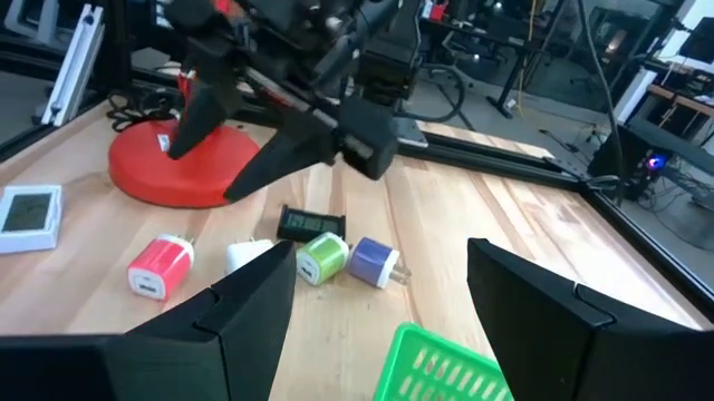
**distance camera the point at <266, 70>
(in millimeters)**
242 mm

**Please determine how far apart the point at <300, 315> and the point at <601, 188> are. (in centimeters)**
56.1 cm

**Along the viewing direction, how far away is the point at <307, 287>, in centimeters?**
29.2 cm

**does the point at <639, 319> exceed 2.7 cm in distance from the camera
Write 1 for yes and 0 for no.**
1

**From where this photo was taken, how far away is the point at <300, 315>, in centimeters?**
26.9 cm

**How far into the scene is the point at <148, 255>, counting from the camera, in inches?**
9.6 in

